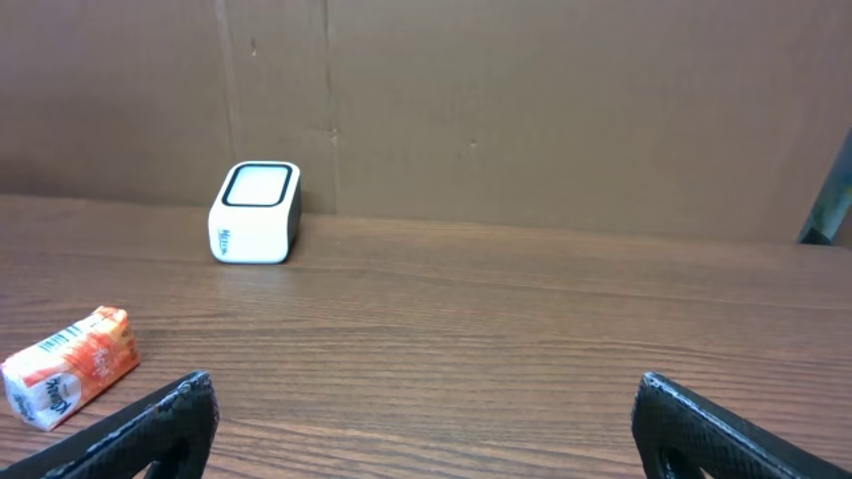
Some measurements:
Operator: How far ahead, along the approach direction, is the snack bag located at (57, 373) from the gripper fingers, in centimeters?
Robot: approx. 15.0 centimeters
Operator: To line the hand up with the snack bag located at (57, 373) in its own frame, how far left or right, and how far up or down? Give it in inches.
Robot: 9.7 inches to the left / 5.2 inches down
